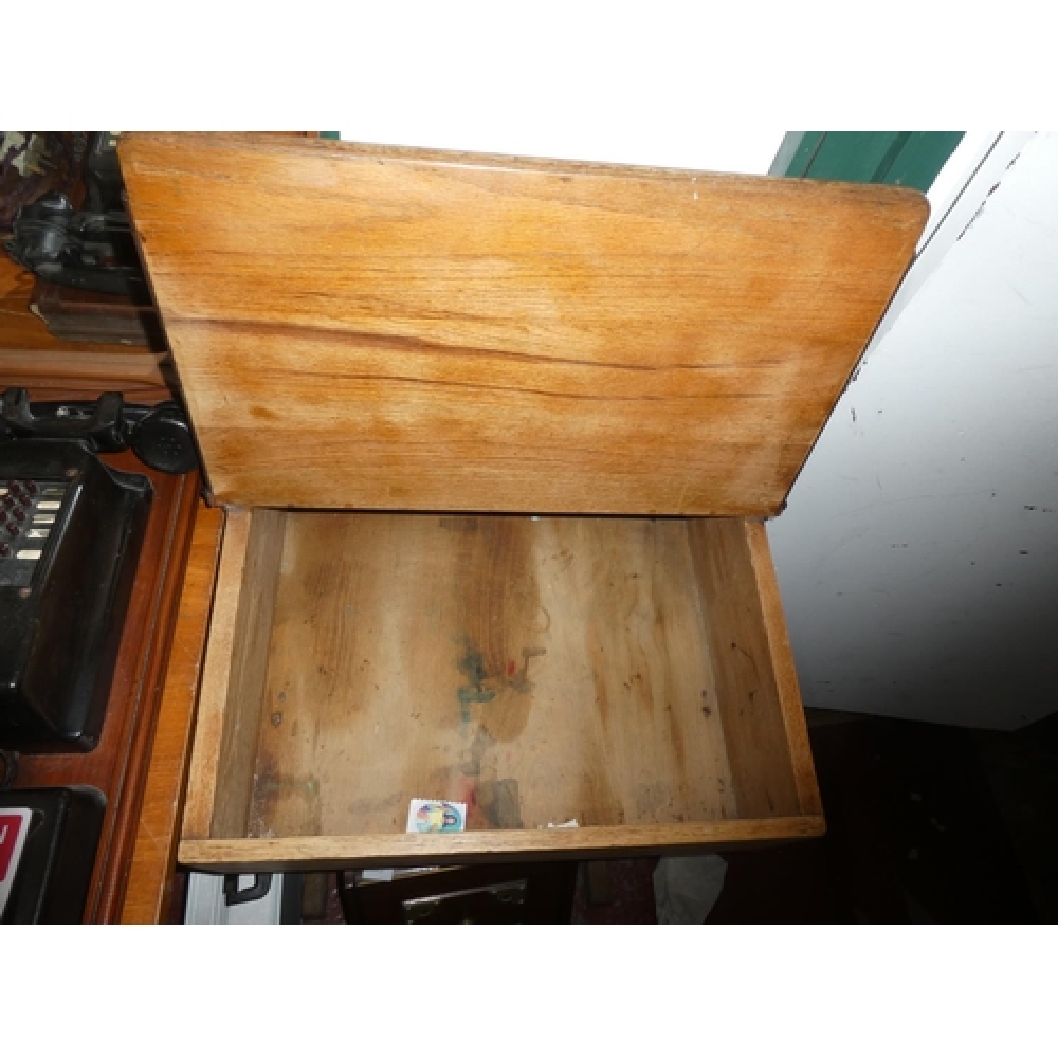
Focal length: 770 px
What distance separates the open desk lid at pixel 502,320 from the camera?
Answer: Its depth is about 563mm.
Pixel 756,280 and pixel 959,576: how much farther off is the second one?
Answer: 482mm behind.
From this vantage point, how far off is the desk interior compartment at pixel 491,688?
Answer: About 847mm.
